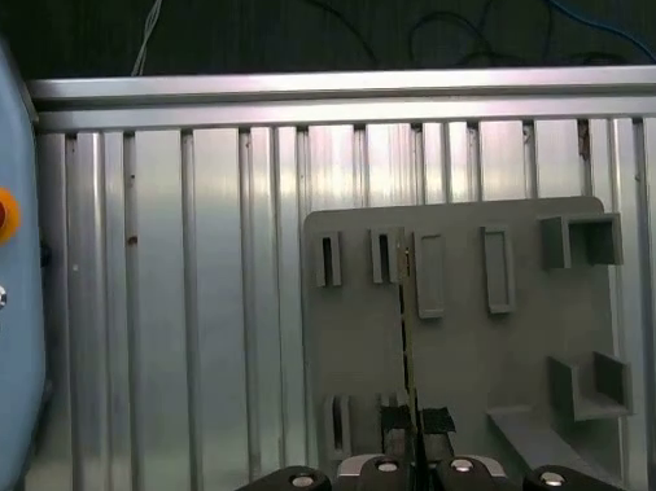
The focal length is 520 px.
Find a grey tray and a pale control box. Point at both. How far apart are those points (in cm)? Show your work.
Grey tray: at (488, 358), depth ≈ 34.8 cm
Pale control box: at (1, 345), depth ≈ 30.6 cm
Offset across the image ≈ 30.1 cm
Depth offset = 34.8 - 30.6 = 4.2 cm
Straight-line distance = √(offset across the image² + depth offset²) = √(30.1² + 4.2²) = 30.4 cm
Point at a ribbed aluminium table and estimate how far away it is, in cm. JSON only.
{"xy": [165, 306], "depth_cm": 34.9}
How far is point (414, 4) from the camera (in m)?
1.214
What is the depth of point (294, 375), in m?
0.350
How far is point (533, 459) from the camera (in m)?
0.264
